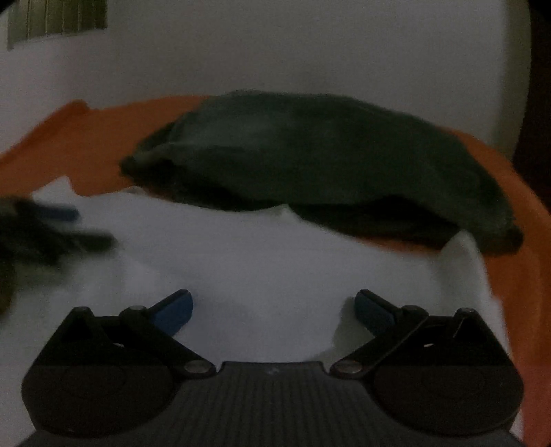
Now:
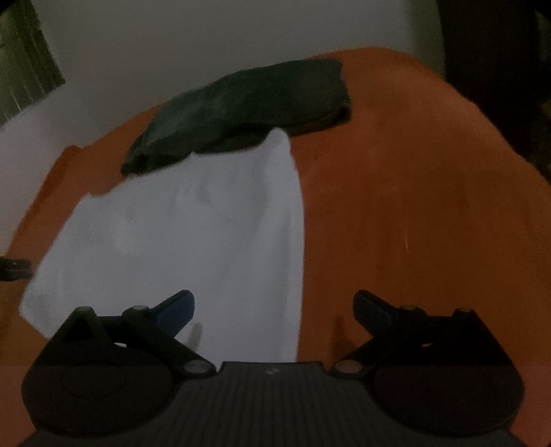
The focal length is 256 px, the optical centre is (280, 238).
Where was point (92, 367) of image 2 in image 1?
on the gripper
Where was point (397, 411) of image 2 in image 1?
on the gripper
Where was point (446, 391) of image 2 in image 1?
on the gripper
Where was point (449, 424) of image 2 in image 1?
on the gripper
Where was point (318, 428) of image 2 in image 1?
on the gripper
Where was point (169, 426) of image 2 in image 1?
on the gripper
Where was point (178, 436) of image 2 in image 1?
on the gripper
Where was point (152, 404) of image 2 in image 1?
on the gripper
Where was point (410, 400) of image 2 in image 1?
on the gripper
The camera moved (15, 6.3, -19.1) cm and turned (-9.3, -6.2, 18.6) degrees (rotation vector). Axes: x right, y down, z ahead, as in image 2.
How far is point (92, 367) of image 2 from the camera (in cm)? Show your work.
In image 1: it moves with the camera, so can't triangulate
Estimated depth ~ 4.7 cm
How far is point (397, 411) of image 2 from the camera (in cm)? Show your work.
In image 1: it moves with the camera, so can't triangulate
Estimated depth ~ 4.0 cm
